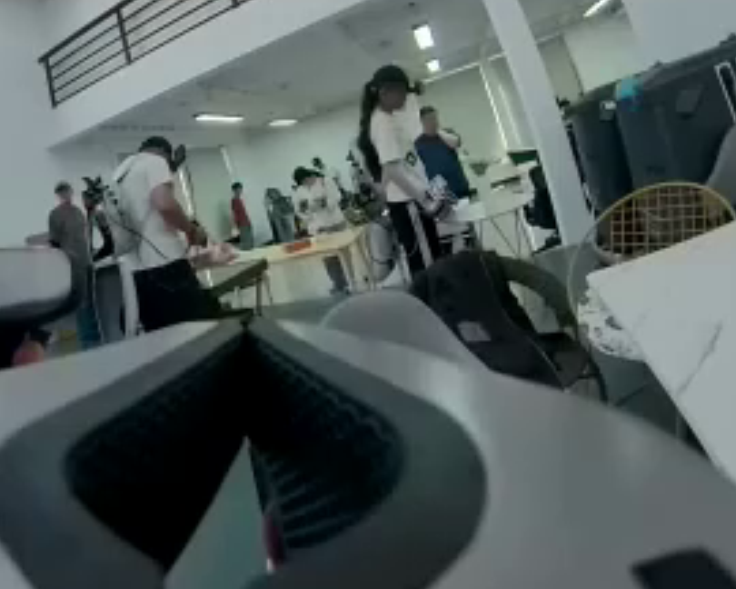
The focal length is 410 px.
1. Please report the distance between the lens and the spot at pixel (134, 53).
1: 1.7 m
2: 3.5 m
2: 3.5 m
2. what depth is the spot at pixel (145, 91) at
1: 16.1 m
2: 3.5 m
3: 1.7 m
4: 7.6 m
2: 3.5 m
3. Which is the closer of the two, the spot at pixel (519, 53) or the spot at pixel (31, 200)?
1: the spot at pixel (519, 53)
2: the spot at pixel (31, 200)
1: the spot at pixel (519, 53)
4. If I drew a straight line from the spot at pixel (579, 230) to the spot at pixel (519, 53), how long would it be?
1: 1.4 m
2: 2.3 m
1: 1.4 m
